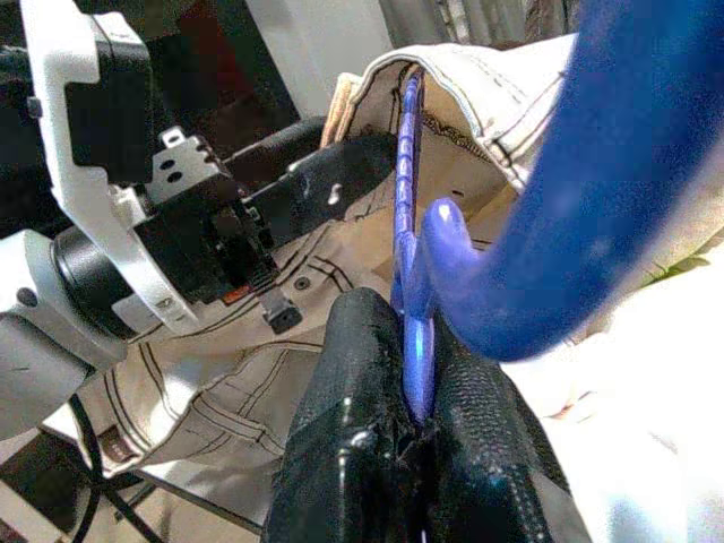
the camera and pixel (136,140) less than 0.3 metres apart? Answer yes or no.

Yes

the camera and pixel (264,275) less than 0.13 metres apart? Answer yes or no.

No

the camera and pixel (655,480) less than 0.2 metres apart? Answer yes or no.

Yes

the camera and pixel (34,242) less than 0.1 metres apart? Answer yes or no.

No

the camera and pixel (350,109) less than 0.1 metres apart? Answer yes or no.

No

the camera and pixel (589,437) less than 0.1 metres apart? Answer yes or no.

No

